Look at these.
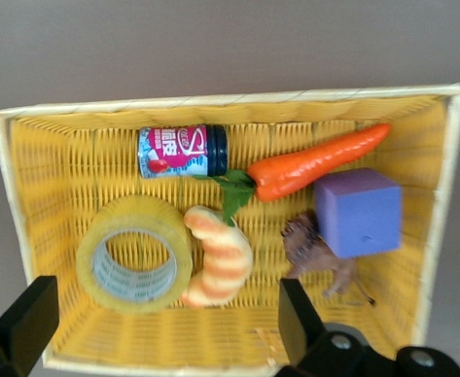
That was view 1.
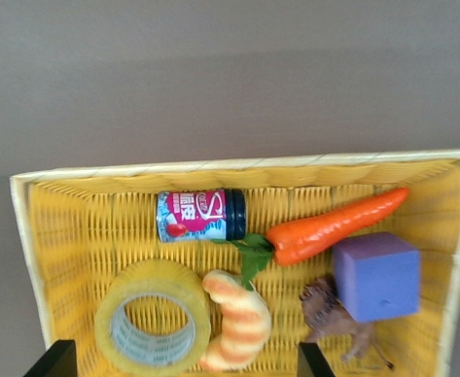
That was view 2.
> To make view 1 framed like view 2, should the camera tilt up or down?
up
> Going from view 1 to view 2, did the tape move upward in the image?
no
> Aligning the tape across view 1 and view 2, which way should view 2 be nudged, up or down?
up
